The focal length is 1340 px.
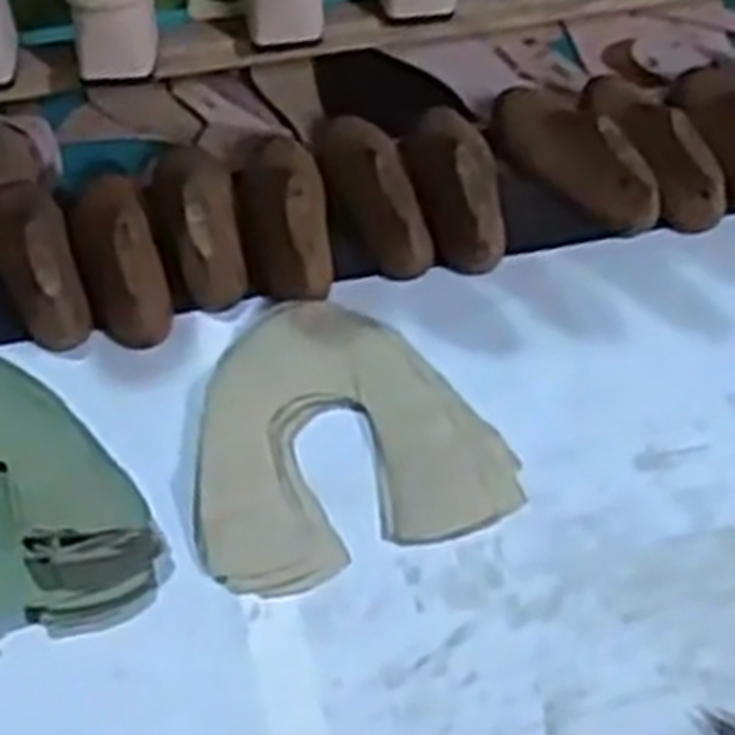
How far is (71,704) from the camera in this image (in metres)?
0.680

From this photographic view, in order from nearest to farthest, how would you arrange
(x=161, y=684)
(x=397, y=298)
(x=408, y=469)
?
1. (x=161, y=684)
2. (x=408, y=469)
3. (x=397, y=298)

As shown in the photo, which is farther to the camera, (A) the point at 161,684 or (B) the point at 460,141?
(B) the point at 460,141

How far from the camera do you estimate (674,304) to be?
2.720ft

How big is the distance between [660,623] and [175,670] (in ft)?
0.819

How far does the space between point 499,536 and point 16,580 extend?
26.0 cm

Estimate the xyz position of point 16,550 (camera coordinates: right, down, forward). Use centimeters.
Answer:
(-18.8, 9.9, 71.1)

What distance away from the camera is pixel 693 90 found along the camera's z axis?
919 mm

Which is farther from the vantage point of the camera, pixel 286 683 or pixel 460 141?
pixel 460 141

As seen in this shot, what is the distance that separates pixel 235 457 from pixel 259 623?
0.323 feet

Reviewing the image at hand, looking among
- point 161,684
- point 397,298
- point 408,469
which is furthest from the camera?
point 397,298

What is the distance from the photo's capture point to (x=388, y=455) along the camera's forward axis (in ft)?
2.486

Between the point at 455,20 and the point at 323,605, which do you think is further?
the point at 455,20

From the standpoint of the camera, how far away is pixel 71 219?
0.857m

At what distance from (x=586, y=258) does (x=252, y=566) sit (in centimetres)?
30.0

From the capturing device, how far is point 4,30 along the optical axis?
2.549 feet

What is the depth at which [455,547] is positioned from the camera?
0.732 metres

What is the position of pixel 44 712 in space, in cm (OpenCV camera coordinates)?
(-16.5, 17.6, 67.8)

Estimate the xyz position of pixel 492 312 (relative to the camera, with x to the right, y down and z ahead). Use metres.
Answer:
(0.076, -0.033, 0.827)

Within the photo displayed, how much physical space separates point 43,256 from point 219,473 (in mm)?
171

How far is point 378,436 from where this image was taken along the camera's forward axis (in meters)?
0.763

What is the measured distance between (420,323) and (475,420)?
0.076 metres

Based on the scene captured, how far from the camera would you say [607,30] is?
1.186 metres
